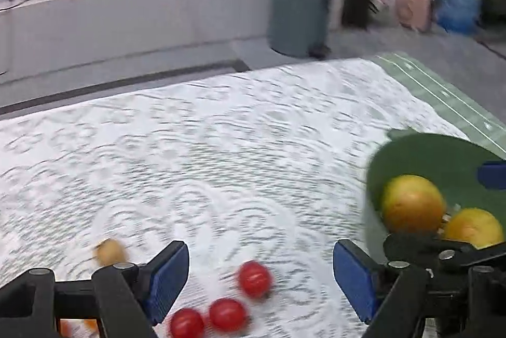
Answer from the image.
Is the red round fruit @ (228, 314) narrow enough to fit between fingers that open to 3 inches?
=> Yes.
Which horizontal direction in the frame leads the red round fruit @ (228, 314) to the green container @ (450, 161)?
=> Right.
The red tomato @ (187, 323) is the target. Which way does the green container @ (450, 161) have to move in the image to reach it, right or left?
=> Left.
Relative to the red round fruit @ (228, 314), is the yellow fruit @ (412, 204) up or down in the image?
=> Up.
